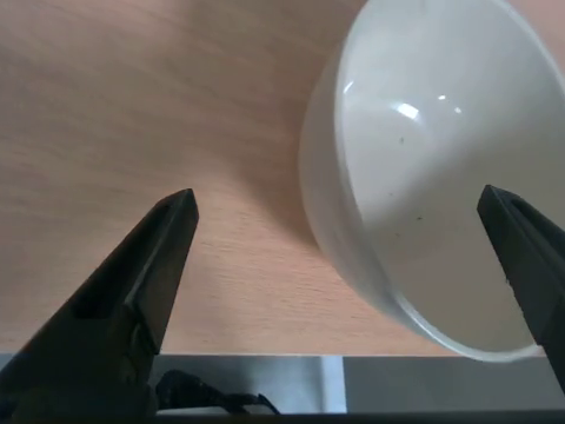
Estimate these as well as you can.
Query: Along the viewing direction, how far away is the point at <58, 51> in inches? Answer in JSON.
Result: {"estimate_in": 5.2}
Query: Camera-to-point at <394, 346> range in inches? Answer in JSON.
Result: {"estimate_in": 7.2}
Query: Check which of the point at <15, 246> and the point at <155, 92> is farther from the camera. Answer in JSON.
Result: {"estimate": "point at <155, 92>"}
Query: how far away is the point at <297, 213> from the camera in this shot
Measure in inches. Answer in JSON.
Result: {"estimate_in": 6.6}
Query: What is the depth value of the point at <113, 112> in inches? Answer in JSON.
Result: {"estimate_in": 5.4}
Query: Distance from the point at <155, 92> to the point at <58, 51> in inches? Answer in JSON.
Result: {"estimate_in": 1.3}
Query: The point at <274, 240> — depth in inches? Answer in JSON.
Result: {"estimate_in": 6.3}
